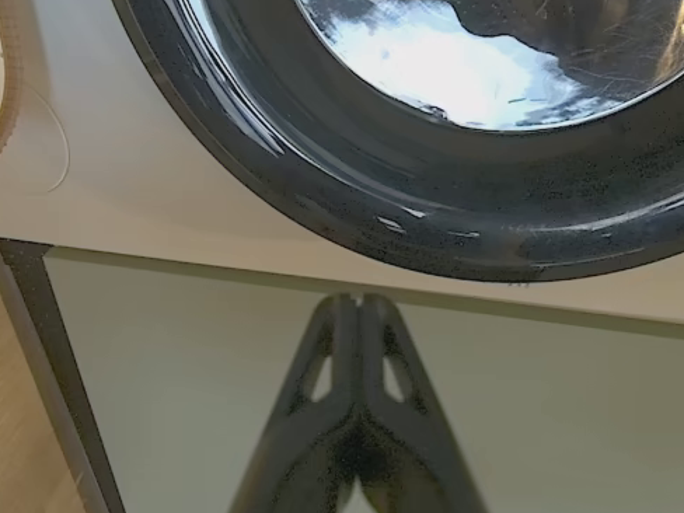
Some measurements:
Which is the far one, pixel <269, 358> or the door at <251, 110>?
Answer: pixel <269, 358>
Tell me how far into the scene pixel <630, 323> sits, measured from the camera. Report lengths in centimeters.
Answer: 51.7
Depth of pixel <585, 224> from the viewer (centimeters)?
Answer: 43.2
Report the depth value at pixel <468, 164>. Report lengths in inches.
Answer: 18.0
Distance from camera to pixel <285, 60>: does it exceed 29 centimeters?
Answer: yes
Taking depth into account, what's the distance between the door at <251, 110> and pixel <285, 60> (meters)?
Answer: 0.039
